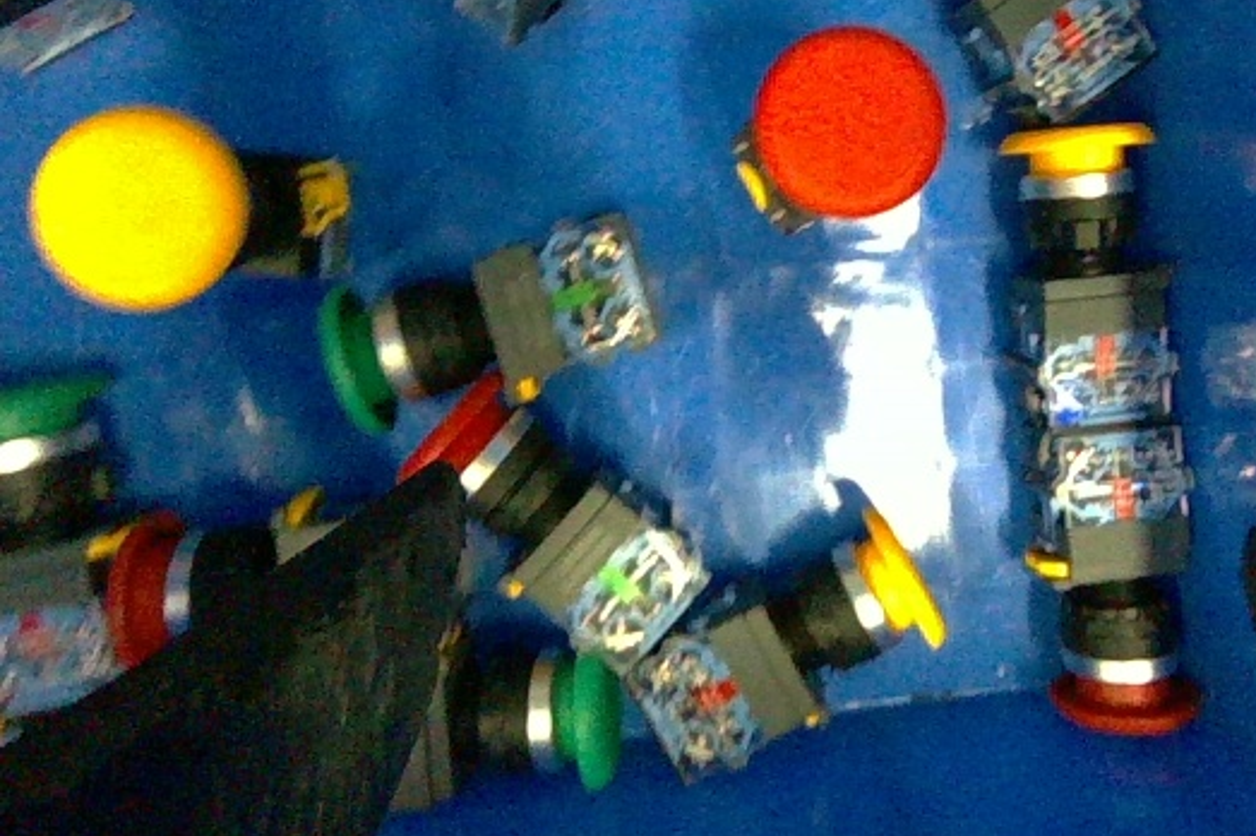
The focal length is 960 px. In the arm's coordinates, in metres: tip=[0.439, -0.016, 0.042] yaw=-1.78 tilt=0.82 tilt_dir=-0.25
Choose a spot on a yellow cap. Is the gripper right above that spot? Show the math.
Yellow cap: at (140, 207)
Spot straight below the gripper: (761, 560)
Error right in the picture ≈ -0.123 m
Error up in the picture ≈ 0.058 m
Picture right, in the arm's axes = (cos(yaw), sin(yaw)) = (cos(-1.78), sin(-1.78)) = (-0.208, -0.978)
Picture up, in the arm's axes = (-sin(yaw), cos(yaw)) = (0.978, -0.208)
Move = error right * picture right + error up * picture up = -0.123 * (-0.208, -0.978) + 0.058 * (0.978, -0.208) = (0.082, 0.108) m
New position = tip + move = (0.439, -0.016) + (0.082, 0.108) = (0.521, 0.092) m
Distance to move = sqrt(0.082^2 + 0.108^2) = 0.136 m
Lined up (within 0.02 m)? 0.136 >= 0.02, so no
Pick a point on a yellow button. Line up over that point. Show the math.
Yellow button: at (901, 577)
Spot straight below the gripper: (761, 560)
Error right in the picture ≈ 0.032 m
Error up in the picture ≈ -0.005 m
Picture right, in the arm's axes = (cos(yaw), sin(yaw)) = (cos(-1.78), sin(-1.78)) = (-0.208, -0.978)
Picture up, in the arm's axes = (-sin(yaw), cos(yaw)) = (0.978, -0.208)
Move = error right * picture right + error up * picture up = 0.032 * (-0.208, -0.978) + (-0.005) * (0.978, -0.208) = (-0.012, -0.030) m
New position = tip + move = (0.439, -0.016) + (-0.012, -0.030) = (0.427, -0.046) m
Distance to move = sqrt((-0.012)^2 + (-0.030)^2) = 0.032 m
Lined up before the move (within 0.02 m)? 0.032 >= 0.02, so no
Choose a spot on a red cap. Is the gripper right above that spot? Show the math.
Red cap: at (848, 126)
Spot straight below the gripper: (761, 560)
Error right in the picture ≈ 0.010 m
Error up in the picture ≈ 0.079 m
Picture right, in the arm's axes = (cos(yaw), sin(yaw)) = (cos(-1.78), sin(-1.78)) = (-0.208, -0.978)
Picture up, in the arm's axes = (-sin(yaw), cos(yaw)) = (0.978, -0.208)
Move = error right * picture right + error up * picture up = 0.010 * (-0.208, -0.978) + 0.079 * (0.978, -0.208) = (0.075, -0.026) m
New position = tip + move = (0.439, -0.016) + (0.075, -0.026) = (0.514, -0.042) m
Distance to move = sqrt(0.075^2 + (-0.026)^2) = 0.079 m
Lined up (within 0.02 m)? 0.079 >= 0.02, so no
